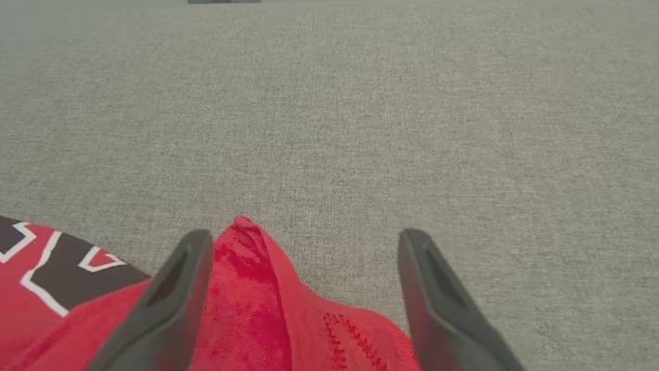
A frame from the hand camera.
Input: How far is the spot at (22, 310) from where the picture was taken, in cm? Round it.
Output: 13
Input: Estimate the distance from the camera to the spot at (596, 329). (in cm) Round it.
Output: 16
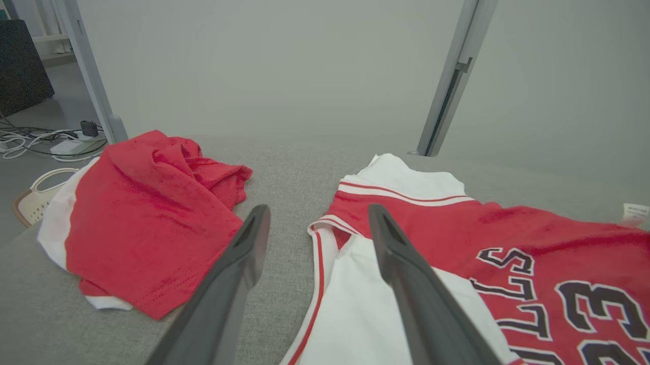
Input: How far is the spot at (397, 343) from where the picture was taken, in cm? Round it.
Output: 16
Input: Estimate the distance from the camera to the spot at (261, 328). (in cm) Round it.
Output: 17
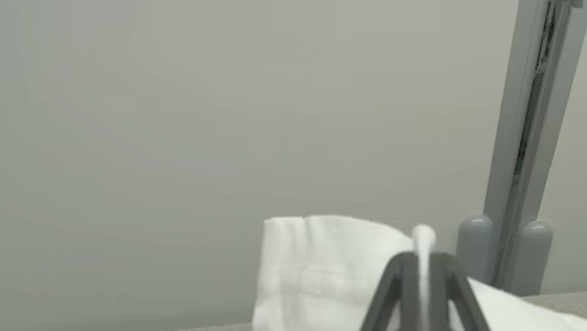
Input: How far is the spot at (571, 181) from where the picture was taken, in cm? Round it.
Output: 52
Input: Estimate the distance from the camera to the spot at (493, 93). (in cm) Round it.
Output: 49
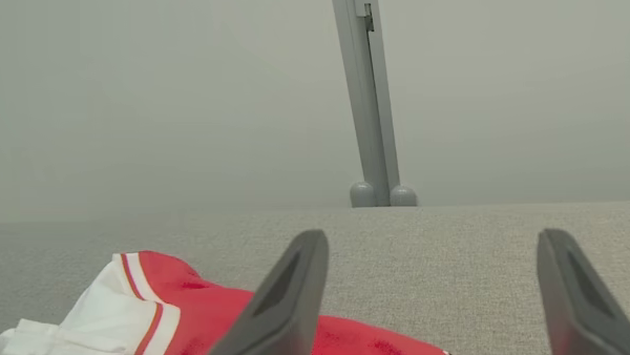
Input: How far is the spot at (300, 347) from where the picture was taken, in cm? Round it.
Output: 9
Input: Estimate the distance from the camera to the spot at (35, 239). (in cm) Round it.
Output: 56
